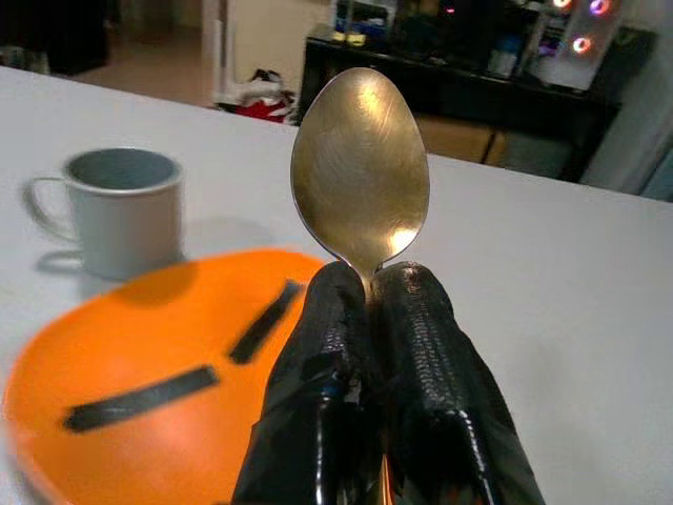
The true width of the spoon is 47 millimeters.
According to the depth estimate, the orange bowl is 286 millimeters from the camera.
